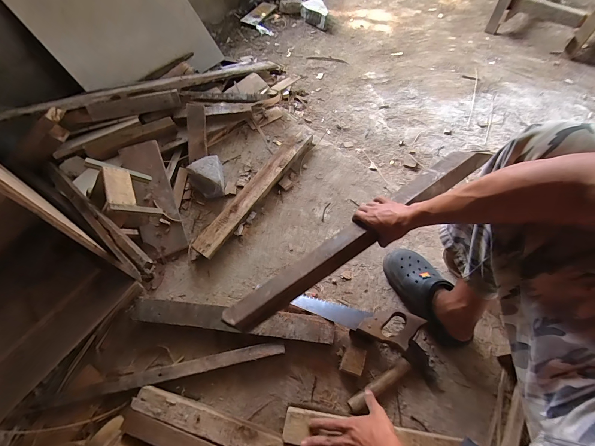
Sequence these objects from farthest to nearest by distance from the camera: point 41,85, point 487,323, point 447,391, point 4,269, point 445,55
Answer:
1. point 445,55
2. point 41,85
3. point 4,269
4. point 487,323
5. point 447,391

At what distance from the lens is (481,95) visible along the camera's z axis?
1312mm

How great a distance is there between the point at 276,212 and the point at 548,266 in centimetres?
66.7

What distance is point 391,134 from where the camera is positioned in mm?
1145

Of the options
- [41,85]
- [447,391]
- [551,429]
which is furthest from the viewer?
[41,85]

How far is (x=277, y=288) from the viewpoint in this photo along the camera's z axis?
60.2cm

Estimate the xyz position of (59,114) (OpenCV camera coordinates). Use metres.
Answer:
(-0.726, -0.332, 0.842)

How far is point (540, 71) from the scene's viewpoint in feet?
4.691

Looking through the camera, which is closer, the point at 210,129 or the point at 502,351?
the point at 502,351

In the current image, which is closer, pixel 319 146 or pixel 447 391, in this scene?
pixel 447 391

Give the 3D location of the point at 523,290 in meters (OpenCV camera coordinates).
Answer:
(0.327, 0.097, 0.398)

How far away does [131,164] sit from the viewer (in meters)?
0.886

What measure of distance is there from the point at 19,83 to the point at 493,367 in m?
1.810

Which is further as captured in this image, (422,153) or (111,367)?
(422,153)

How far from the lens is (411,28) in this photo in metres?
1.677

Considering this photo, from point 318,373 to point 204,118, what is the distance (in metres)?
0.894

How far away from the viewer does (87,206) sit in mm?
718

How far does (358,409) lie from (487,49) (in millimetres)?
1931

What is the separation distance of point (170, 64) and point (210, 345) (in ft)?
3.697

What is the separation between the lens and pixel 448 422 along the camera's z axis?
0.601 meters

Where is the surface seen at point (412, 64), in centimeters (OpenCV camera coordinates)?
(60.5, -83.9, 145.4)

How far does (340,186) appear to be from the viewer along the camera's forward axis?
0.950 meters

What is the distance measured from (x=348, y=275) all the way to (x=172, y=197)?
601mm
